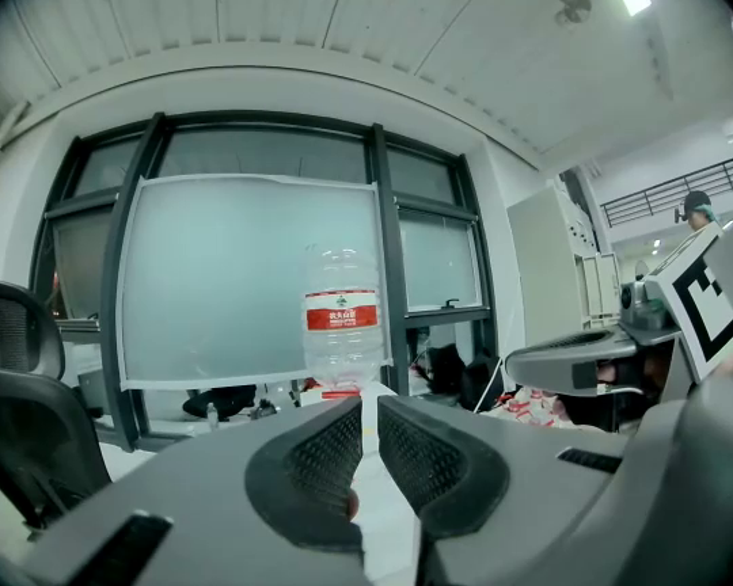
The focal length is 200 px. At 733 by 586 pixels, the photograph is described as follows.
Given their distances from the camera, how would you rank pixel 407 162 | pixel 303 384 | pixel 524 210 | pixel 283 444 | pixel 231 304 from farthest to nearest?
pixel 407 162
pixel 524 210
pixel 303 384
pixel 231 304
pixel 283 444

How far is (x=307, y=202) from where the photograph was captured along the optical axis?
45.22 inches

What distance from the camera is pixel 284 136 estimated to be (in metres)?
1.19

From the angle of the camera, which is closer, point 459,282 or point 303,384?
point 303,384

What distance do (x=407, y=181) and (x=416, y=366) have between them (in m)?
1.52

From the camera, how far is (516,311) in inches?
50.26

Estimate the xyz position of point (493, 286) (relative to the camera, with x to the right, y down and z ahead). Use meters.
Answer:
(1.025, -0.053, 1.506)

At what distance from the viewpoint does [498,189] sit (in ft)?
4.55

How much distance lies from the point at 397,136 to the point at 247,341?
1814 mm

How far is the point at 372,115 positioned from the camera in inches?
48.80

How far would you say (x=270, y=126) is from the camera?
1126mm

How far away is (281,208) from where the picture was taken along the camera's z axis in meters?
1.09

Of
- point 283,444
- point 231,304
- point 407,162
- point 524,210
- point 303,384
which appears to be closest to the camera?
point 283,444

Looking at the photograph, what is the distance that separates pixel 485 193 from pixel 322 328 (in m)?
1.78

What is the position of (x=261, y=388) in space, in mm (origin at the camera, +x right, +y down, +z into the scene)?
(-678, 616, 1159)

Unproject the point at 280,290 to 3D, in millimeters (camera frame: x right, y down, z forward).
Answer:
(-460, -12, 1045)

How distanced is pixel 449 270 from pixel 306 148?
4.476ft

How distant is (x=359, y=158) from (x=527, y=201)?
1.27 metres

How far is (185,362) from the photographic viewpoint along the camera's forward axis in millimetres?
823

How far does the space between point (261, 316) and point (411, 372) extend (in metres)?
1.27

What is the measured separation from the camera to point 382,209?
126.5 centimetres

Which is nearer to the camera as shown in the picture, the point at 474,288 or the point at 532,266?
the point at 532,266

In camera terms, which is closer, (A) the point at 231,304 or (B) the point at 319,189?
(A) the point at 231,304
